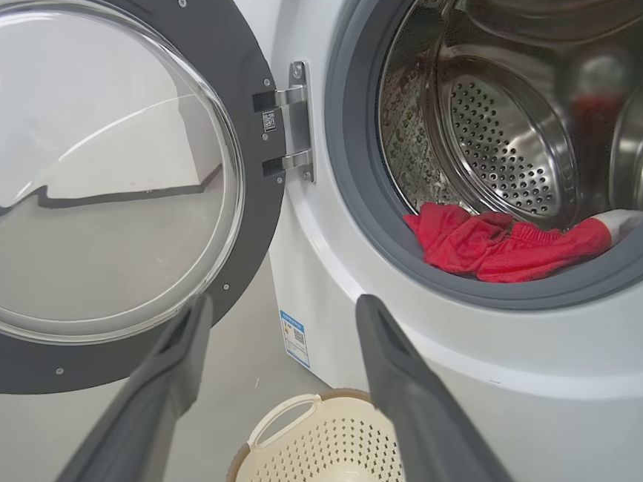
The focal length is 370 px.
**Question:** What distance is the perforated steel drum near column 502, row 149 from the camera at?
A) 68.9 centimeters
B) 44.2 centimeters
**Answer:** A

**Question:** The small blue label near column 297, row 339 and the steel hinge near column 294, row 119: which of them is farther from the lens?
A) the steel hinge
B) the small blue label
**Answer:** B

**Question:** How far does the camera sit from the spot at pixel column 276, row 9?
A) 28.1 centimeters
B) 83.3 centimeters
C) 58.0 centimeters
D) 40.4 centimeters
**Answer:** D

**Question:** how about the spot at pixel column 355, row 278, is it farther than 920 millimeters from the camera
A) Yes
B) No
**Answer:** B

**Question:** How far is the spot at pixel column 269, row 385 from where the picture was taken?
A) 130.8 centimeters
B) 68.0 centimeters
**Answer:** B

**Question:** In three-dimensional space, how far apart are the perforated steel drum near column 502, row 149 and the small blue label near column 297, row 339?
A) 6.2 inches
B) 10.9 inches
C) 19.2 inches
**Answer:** C

